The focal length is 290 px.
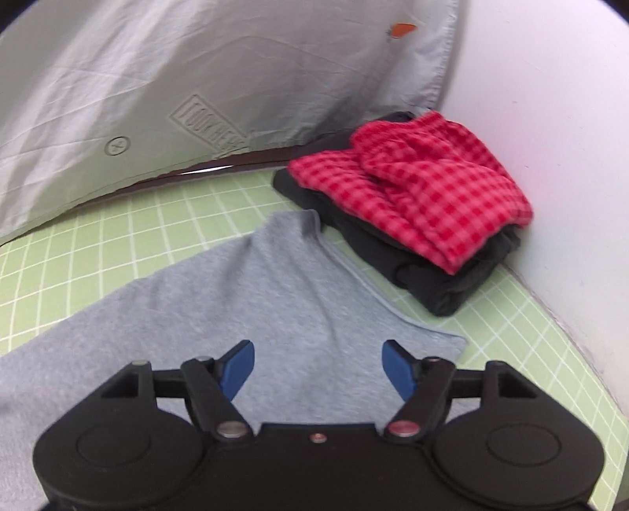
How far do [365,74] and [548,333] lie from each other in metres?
0.455

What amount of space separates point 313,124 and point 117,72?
282mm

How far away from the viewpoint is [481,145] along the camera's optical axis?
307mm

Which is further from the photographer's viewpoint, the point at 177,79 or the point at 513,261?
the point at 513,261

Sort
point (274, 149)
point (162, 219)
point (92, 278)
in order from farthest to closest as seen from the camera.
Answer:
point (274, 149), point (162, 219), point (92, 278)

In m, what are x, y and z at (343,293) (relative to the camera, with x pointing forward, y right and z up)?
(0.275, 0.021, -0.019)

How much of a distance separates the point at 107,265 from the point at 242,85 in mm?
244

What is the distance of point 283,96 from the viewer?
329 mm

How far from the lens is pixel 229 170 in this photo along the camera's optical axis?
404 mm

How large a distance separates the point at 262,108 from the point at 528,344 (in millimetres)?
432

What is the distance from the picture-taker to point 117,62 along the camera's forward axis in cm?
18.5

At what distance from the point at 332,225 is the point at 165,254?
0.621ft

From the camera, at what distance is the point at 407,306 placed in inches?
10.99

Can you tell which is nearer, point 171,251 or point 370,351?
point 370,351

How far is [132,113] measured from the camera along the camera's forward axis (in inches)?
8.73

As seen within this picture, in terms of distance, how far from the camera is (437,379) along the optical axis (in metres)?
0.077

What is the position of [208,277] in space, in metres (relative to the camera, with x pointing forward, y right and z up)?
(0.249, -0.101, -0.004)

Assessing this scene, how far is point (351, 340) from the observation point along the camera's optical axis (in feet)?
0.780

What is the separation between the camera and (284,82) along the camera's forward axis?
31.1 centimetres

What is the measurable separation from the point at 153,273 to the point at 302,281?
0.141 meters

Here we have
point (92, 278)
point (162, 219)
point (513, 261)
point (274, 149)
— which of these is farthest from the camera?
point (274, 149)

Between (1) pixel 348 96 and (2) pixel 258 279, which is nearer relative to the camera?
(2) pixel 258 279

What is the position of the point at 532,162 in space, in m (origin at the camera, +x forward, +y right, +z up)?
(0.299, 0.285, 0.149)
